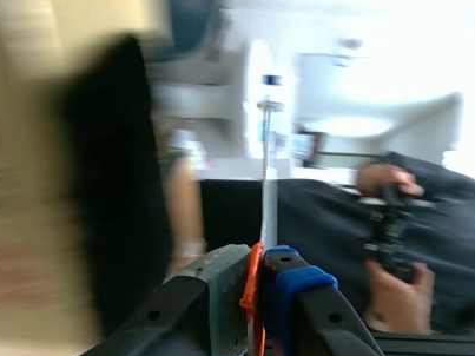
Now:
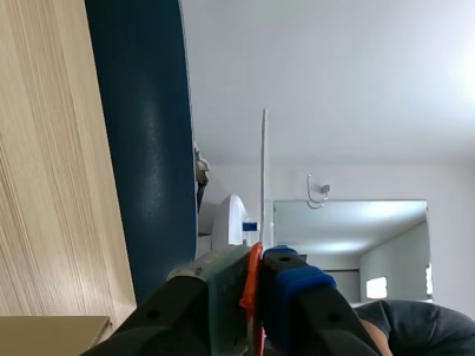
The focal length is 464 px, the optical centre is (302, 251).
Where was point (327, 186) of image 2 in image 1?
[357, 41]
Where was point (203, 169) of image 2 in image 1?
[221, 6]
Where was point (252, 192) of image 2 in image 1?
[275, 41]
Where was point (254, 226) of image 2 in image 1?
[276, 80]
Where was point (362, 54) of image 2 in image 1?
out of view
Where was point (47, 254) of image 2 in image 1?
out of view
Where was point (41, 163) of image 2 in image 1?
out of view
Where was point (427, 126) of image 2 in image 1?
out of view
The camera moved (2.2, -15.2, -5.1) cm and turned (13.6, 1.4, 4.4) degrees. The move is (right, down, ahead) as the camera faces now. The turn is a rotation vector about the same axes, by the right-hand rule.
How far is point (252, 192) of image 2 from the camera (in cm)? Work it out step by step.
Match in image 1: (275, 41)
Lens distortion: small
With the camera's turn undone = (275, 41) rotated by (-13.6, -1.4, -4.4) degrees = (255, 165)
Disparity in y = 165 - 192 = -27 px
Pixels from centre = 165 - 251 = -86 px
Depth = (focal length * move down - pixels from centre * move ahead) / disparity = (464 * (-15.2) - (-86) * (-5.1)) / (-27) = (-7052.8 - 438.6) / (-27) = -7491.4 / (-27) = 277.5 cm
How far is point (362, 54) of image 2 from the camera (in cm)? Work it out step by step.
Match in image 1: out of view, so can't triangulate
Estimated depth: about 163.5 cm
